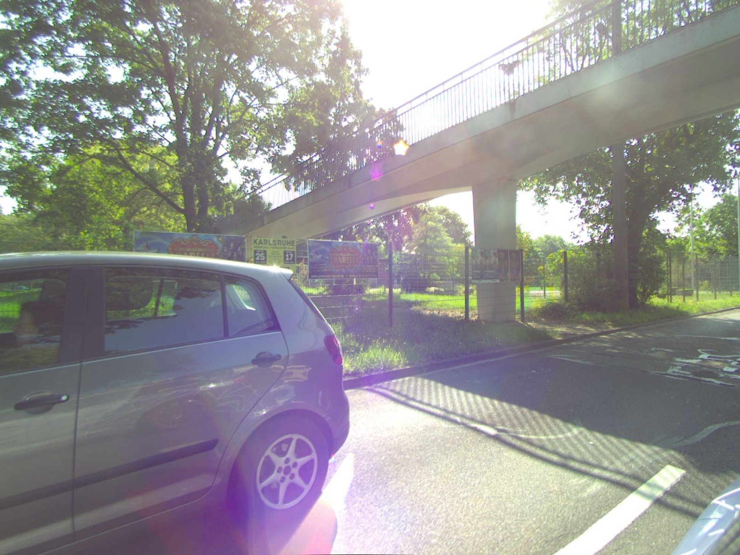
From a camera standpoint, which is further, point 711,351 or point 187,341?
point 711,351

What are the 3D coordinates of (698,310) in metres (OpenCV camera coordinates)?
(10.85, 1.04, 15.46)

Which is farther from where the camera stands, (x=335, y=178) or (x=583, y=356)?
(x=335, y=178)

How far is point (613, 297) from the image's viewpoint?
14.4 meters

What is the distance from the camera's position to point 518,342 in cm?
876

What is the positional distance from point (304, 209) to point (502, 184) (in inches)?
312

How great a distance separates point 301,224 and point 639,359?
1439 cm

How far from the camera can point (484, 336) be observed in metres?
8.95

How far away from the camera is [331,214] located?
1804 cm

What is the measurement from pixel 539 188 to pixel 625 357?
1487 centimetres

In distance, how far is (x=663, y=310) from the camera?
14188mm

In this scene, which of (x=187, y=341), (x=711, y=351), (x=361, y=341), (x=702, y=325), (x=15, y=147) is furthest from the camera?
(x=15, y=147)

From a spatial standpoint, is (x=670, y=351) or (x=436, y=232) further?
(x=436, y=232)

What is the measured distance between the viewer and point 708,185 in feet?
52.2

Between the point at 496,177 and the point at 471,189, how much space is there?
63.0 inches

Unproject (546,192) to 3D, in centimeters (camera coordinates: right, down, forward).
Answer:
(812, -380, 2132)

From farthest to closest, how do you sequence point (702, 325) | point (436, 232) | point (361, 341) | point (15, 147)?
1. point (436, 232)
2. point (15, 147)
3. point (702, 325)
4. point (361, 341)

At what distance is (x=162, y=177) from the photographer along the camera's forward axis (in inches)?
692

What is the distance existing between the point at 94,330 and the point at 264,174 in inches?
513

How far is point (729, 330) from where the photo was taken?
1117 cm

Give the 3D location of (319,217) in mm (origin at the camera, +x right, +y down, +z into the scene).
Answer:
(-2041, -2337, 18470)

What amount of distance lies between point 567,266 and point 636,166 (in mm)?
4372

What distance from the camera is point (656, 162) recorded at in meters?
14.9
